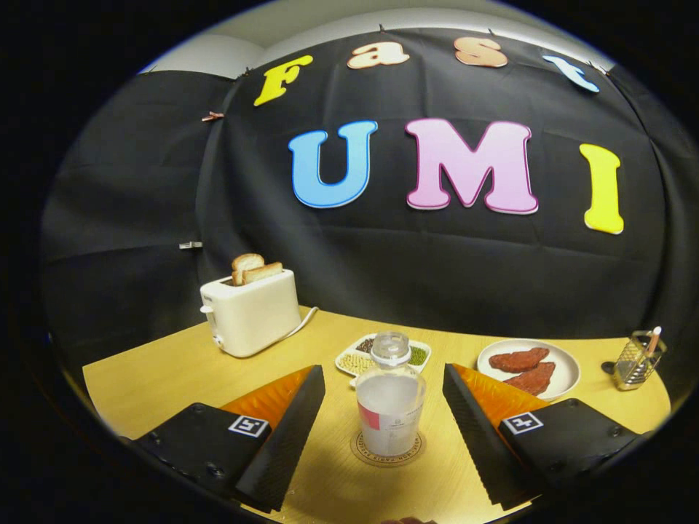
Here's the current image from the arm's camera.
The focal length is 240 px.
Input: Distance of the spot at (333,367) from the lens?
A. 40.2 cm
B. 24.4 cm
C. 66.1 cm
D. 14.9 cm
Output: A
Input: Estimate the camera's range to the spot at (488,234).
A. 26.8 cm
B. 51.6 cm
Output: B
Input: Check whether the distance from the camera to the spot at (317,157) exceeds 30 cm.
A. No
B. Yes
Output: B
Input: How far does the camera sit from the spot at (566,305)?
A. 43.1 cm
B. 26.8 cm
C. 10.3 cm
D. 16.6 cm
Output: A
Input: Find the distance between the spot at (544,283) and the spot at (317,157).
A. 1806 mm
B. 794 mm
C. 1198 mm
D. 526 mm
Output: B
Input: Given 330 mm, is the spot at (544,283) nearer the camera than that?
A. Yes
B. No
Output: B
